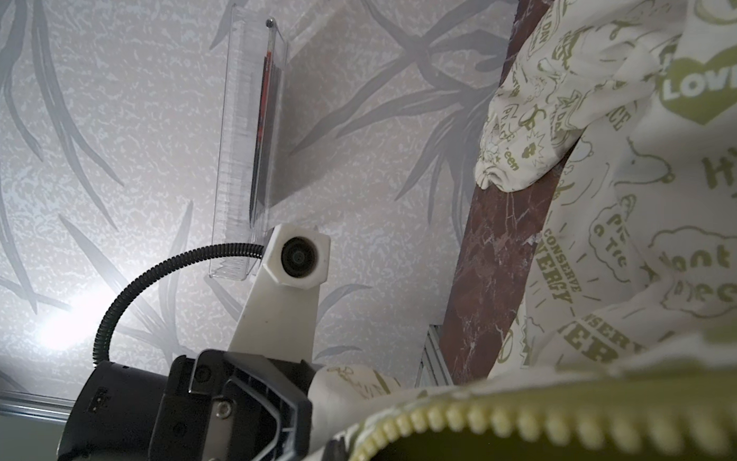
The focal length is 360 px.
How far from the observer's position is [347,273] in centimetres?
66.6

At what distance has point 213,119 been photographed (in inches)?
23.42

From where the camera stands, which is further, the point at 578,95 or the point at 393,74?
the point at 393,74

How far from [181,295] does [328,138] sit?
0.40m

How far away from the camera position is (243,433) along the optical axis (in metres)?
0.14

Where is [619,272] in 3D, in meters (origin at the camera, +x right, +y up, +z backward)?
(0.147, -0.024, -0.220)

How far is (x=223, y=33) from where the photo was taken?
1.866 feet

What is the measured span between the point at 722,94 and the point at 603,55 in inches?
4.34

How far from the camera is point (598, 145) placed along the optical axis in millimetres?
267

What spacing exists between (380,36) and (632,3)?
0.38 meters

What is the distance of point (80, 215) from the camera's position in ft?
2.03

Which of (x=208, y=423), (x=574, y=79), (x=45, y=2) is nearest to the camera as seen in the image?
(x=208, y=423)

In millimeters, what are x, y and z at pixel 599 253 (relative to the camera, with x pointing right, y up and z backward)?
(143, -14, -232)

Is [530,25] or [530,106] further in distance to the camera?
[530,25]

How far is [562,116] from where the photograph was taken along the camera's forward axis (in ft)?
1.00

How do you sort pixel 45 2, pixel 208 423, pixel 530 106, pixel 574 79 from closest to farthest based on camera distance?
1. pixel 208 423
2. pixel 574 79
3. pixel 530 106
4. pixel 45 2

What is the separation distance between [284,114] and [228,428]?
0.53 m

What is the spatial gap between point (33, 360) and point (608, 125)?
1002mm

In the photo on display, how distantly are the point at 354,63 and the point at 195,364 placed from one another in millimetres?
530

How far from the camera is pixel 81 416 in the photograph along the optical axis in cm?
18.7

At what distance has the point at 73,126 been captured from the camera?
585mm

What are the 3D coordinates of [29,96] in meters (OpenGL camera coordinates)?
(-0.566, 0.209, -0.571)

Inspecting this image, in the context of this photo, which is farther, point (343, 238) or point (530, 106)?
point (343, 238)
